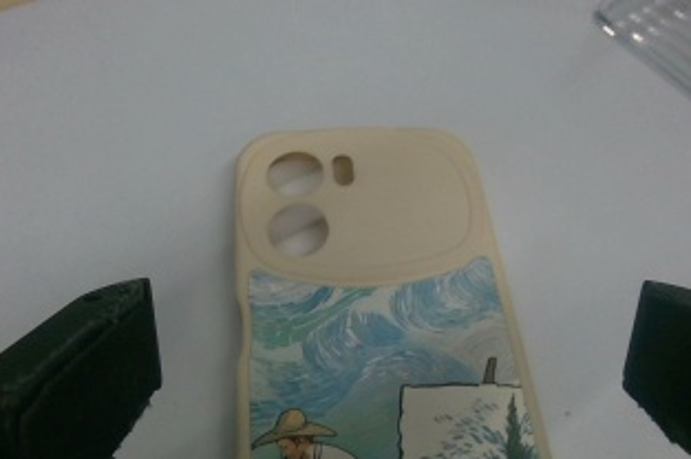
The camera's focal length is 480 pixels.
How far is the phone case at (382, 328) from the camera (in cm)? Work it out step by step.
Actual span ≈ 7.9 cm
Opposite edges: (244, 330), (518, 328)
Span in pixels = √((518 - 244)² + (330 - 328)²) = 274 px
Distance from the camera = focal length · actual span / span in pixels = 480 · 7.9 / 274 = 13.8 cm
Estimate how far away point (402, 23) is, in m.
0.208
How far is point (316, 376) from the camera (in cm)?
12.8
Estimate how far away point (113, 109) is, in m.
0.177
